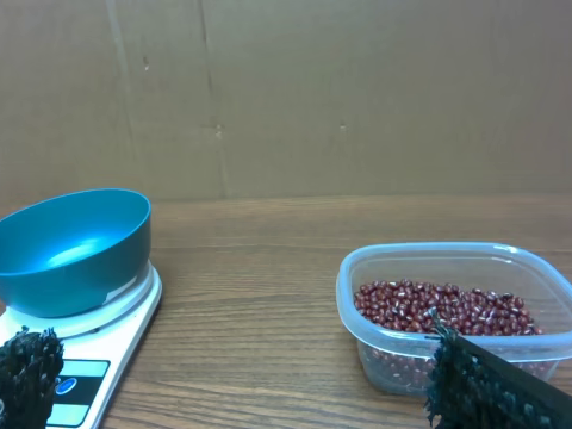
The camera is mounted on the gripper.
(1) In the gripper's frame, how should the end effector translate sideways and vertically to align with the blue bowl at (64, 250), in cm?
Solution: 21.3 cm to the left, then 14.9 cm down
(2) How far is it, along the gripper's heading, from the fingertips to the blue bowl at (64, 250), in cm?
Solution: 30.6 cm
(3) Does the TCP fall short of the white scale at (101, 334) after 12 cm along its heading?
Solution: yes
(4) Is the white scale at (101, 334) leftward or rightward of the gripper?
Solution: left
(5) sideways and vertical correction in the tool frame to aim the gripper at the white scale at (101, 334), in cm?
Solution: 13.4 cm to the left, then 16.9 cm down
